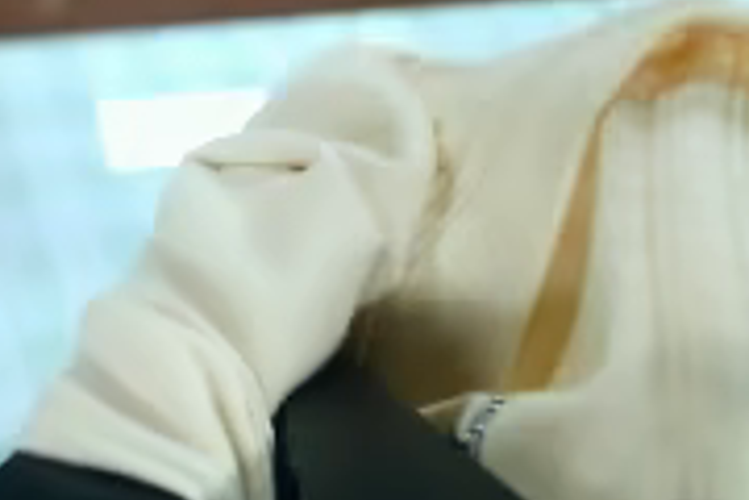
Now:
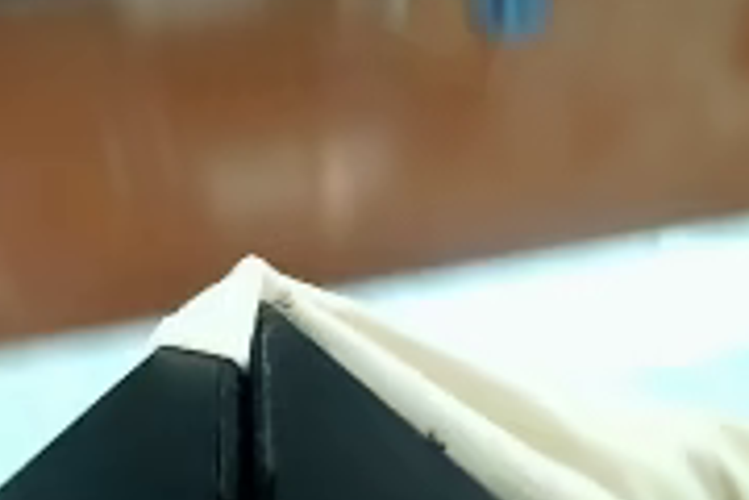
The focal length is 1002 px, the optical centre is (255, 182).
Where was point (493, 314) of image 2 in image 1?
[208, 61]
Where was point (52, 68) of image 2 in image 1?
out of view
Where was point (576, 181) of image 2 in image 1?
out of view
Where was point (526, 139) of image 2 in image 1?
out of view
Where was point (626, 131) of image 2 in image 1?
out of view
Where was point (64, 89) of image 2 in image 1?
out of view
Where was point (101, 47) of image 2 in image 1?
out of view
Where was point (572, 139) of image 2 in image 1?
out of view
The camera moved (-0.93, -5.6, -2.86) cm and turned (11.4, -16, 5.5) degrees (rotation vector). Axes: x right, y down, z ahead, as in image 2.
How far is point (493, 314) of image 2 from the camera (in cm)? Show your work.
In image 1: (208, 61)
Lens distortion: small
With the camera's turn undone = (208, 61) rotated by (-11.4, 16, -5.5) degrees = (490, 253)
Disparity in y = 253 − 314 = -61 px
Pixels from centre = 253 − 182 = 71 px
Depth = (focal length × move down − pixels from centre × move ahead) / disparity = (1002 × (-5.6) − 71 × (-2.86)) / (-61) = (-5611.2 − (-203.06)) / (-61) = -5408.14 / (-61) = 88.7 cm
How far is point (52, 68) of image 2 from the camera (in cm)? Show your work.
In image 1: out of view, so can't triangulate
Depth ≈ 117.8 cm
